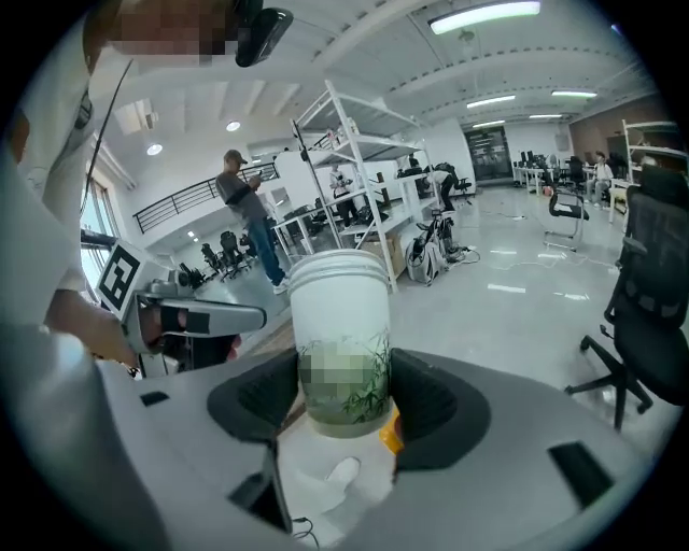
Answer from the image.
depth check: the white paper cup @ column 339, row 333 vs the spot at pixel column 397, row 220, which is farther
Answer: the spot at pixel column 397, row 220
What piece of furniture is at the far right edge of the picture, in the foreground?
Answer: It is a black office chair on a wheeled base.
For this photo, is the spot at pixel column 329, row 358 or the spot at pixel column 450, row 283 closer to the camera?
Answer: the spot at pixel column 329, row 358
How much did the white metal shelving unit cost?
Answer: The photo can't tell us what the shelving unit cost.
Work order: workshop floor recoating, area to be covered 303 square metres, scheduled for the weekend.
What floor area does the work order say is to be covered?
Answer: The work order gives the area to be covered as 303 square metres.
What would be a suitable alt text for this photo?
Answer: A fisheye view of a gripper holding a white container with a green leafy design in a bright, open workspace with people in the background.
